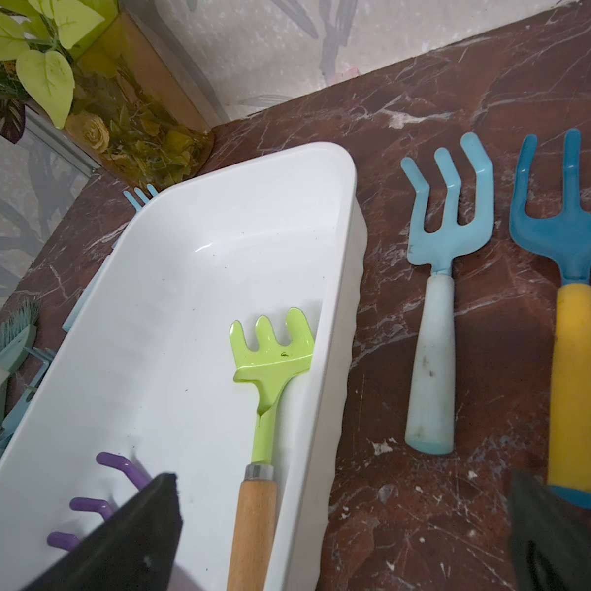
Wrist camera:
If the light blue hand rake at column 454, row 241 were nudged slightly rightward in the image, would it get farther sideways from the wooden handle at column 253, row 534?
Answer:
Yes.
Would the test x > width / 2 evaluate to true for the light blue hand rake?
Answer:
Yes.
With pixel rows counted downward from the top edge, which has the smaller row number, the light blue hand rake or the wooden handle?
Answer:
The light blue hand rake.
